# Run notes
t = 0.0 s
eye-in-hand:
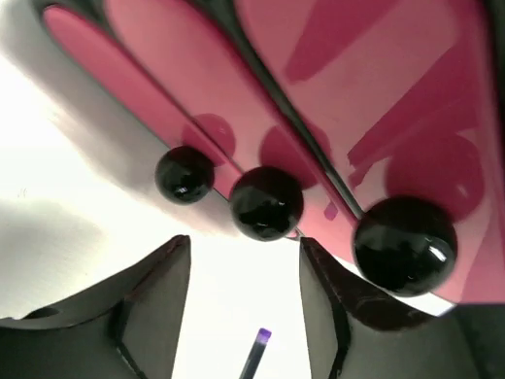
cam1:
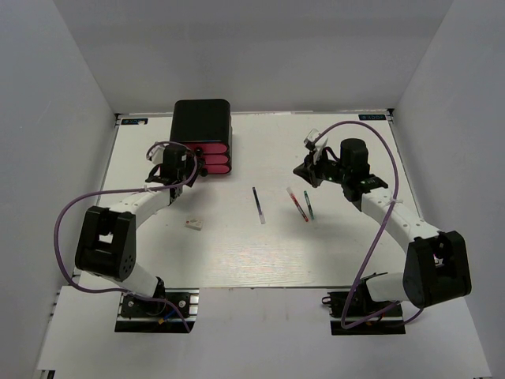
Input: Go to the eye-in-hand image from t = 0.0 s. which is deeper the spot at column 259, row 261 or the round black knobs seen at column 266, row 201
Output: the spot at column 259, row 261
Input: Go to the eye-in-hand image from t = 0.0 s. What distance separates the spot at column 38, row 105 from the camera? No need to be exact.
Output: approx. 18 centimeters
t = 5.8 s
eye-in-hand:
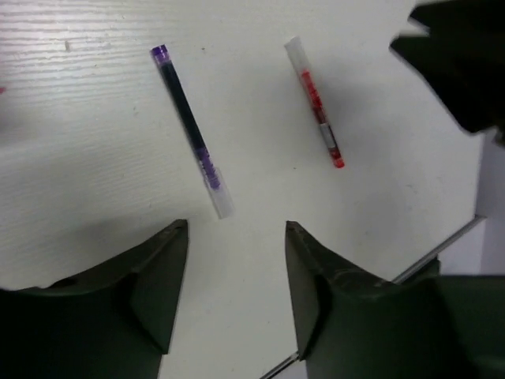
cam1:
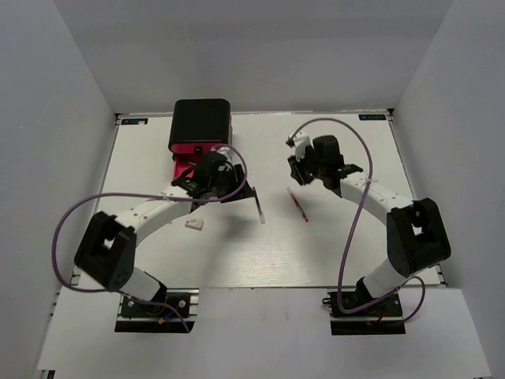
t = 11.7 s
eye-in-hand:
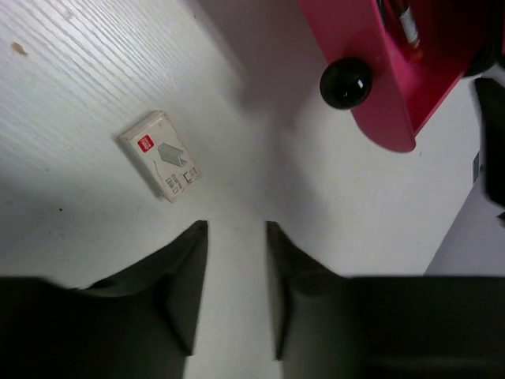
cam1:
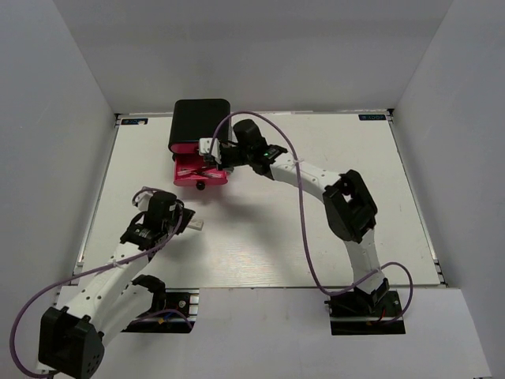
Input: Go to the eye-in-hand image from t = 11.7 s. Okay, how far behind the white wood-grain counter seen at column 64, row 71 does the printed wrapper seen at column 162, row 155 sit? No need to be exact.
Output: approx. 3 centimeters
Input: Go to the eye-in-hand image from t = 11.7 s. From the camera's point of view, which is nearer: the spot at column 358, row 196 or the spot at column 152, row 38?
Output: the spot at column 152, row 38
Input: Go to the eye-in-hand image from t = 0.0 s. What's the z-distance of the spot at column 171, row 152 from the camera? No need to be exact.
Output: approx. 19 centimeters
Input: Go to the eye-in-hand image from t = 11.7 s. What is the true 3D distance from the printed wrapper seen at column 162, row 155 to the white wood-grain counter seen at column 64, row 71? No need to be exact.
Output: approx. 7 centimeters
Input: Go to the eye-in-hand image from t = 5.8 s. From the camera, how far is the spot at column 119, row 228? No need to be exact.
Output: approx. 22 centimeters
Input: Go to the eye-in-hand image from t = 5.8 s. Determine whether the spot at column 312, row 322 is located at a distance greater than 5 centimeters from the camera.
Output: yes
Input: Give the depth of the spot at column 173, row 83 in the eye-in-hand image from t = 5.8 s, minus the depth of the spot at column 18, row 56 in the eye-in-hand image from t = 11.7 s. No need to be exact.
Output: 7 centimeters
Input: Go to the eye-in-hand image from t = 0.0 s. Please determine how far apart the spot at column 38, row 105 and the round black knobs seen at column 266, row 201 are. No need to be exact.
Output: approx. 12 centimeters
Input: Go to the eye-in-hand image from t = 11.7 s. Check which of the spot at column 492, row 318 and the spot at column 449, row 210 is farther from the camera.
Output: the spot at column 449, row 210
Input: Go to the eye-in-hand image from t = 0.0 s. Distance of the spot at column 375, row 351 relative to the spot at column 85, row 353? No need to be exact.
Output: approx. 5 centimeters
